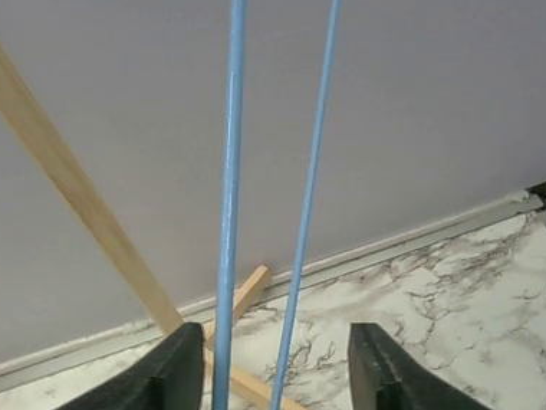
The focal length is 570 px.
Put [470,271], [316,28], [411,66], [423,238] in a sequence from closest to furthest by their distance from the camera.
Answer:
[316,28]
[411,66]
[470,271]
[423,238]

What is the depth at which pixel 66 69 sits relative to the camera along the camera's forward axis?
0.481 m

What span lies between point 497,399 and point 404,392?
513 millimetres

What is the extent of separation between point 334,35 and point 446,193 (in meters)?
0.276

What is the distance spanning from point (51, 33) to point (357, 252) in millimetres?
413

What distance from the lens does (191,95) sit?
0.522m

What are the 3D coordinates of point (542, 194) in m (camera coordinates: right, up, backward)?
(0.353, 0.013, -0.726)

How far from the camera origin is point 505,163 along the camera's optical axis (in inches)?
26.63

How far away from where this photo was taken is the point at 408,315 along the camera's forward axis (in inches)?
24.49

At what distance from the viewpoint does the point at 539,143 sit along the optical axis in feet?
2.183

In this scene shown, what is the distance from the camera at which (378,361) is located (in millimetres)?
110

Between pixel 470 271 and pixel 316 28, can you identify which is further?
pixel 470 271

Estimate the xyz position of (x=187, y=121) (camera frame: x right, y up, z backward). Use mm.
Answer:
(-78, 76, -539)

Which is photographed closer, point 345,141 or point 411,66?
point 411,66

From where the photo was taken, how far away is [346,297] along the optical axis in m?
0.658

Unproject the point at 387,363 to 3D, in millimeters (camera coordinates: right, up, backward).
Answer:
(22, -31, -108)

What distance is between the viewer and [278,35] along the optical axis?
503 mm

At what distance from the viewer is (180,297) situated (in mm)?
702

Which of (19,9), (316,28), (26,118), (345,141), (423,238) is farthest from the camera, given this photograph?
(423,238)

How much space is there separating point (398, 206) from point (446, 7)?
0.795 ft

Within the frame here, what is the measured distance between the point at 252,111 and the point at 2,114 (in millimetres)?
235

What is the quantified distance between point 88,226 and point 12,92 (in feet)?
0.399

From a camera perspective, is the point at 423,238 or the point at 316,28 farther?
the point at 423,238
